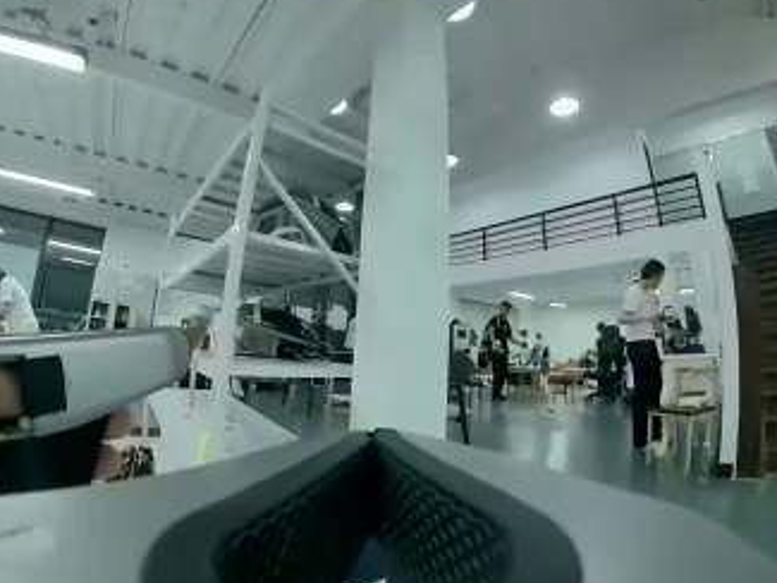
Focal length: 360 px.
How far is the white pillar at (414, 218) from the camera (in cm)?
133.1
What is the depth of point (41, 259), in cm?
453.9
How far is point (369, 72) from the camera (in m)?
1.921
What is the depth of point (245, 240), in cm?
109.2
